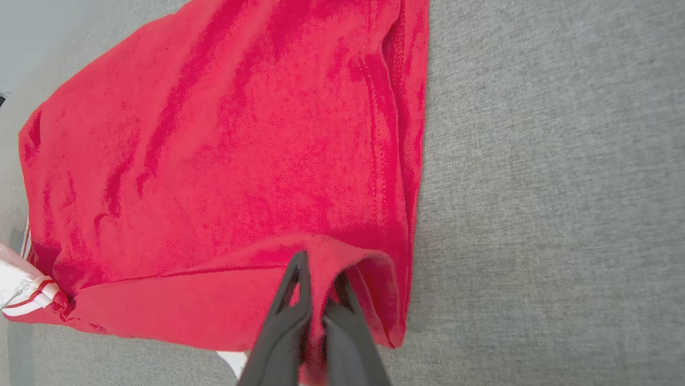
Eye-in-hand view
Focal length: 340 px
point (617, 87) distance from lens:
13.5 centimetres
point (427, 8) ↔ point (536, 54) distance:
5.4 centimetres
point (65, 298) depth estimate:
24.9 centimetres
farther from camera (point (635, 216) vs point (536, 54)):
point (536, 54)
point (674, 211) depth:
12.1 centimetres
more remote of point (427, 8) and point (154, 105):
point (154, 105)
